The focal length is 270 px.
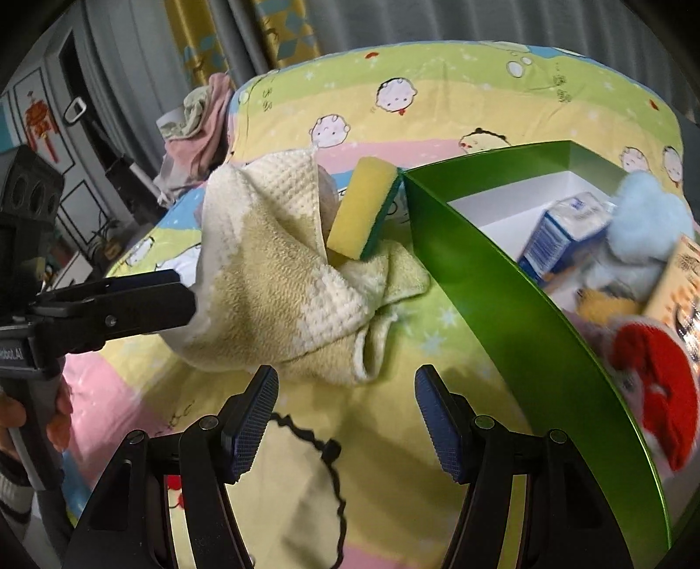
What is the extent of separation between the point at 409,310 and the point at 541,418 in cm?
10.7

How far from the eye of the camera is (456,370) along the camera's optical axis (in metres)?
0.140

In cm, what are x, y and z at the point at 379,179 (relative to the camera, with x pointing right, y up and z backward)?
(1.9, 7.1, -14.7)

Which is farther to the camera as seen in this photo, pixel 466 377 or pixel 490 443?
pixel 466 377

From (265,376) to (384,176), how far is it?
0.124 m

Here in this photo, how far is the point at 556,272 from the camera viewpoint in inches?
4.52

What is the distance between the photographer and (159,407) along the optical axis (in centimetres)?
16.7

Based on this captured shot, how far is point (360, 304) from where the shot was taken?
0.135 meters

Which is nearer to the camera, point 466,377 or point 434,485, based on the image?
point 434,485

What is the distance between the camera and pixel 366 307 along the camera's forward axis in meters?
0.137

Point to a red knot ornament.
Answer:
(39,122)

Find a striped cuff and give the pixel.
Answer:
[13, 489]

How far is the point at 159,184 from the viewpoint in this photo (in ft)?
1.721

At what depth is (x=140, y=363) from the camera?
0.674 feet

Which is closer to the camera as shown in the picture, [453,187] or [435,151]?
[453,187]

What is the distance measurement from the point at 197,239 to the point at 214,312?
25.9 centimetres

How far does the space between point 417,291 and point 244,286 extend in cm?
10.7

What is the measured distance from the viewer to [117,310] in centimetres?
7.7

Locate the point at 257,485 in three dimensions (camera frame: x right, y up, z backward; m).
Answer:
(-0.050, -0.103, -0.119)
